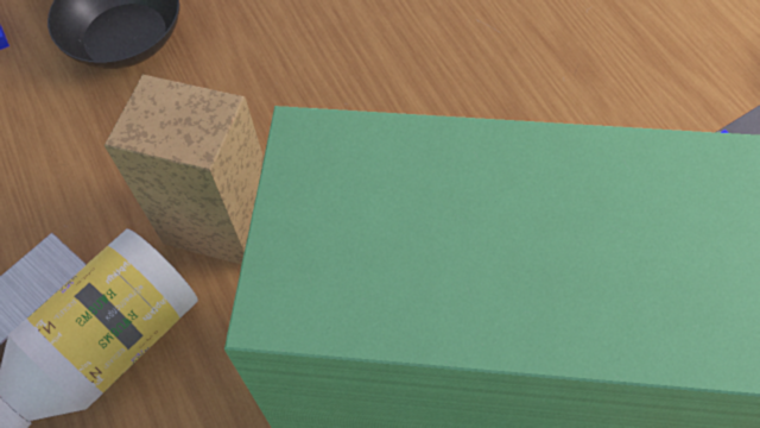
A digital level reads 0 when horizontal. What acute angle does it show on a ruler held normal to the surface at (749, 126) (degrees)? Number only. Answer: 90
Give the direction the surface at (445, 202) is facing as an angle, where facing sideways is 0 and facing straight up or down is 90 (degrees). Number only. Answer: 90
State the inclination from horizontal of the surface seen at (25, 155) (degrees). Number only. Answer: 0
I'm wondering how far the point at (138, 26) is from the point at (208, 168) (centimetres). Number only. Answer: 25.5
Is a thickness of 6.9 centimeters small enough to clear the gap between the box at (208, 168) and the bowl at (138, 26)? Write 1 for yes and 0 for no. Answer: 1
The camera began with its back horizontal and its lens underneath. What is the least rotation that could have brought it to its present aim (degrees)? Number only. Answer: 29
